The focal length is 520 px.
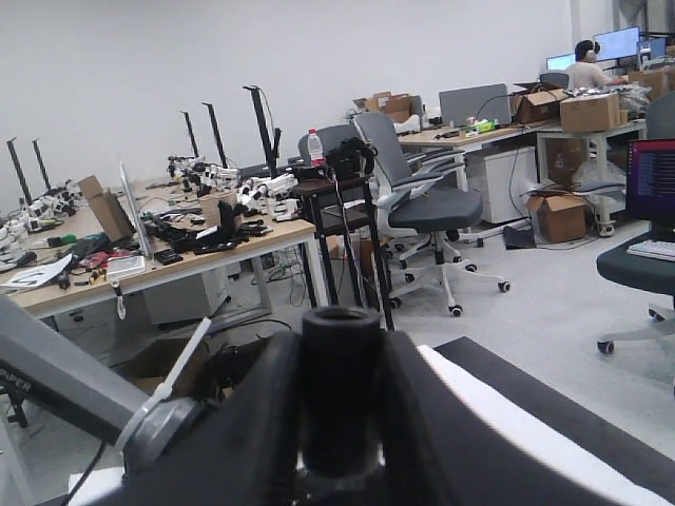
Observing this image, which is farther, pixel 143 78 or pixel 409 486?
pixel 143 78

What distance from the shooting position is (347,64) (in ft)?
14.83

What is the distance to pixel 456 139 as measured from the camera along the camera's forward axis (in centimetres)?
360.1

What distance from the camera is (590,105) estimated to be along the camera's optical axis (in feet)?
10.70

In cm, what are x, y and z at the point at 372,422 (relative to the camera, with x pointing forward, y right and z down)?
(10.9, 0.7, 4.1)

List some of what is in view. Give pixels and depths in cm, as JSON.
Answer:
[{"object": "black sleeve", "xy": [340, 328], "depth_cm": 10.5}]

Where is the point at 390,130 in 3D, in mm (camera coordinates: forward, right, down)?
(2854, 290, -541)

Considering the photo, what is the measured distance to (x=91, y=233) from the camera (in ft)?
8.06

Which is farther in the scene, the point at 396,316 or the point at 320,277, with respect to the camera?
the point at 396,316

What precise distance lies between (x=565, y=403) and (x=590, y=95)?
3.17 m

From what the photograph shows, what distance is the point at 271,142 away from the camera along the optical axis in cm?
235.2

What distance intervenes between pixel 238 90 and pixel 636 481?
13.461 feet

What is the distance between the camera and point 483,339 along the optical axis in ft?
7.69

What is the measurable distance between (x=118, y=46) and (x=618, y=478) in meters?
4.15

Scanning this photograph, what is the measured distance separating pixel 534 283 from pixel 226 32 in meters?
2.99

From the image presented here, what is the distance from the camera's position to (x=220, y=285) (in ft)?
11.18

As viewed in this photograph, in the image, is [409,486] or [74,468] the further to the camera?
[74,468]

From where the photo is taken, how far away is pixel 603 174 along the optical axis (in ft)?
11.24
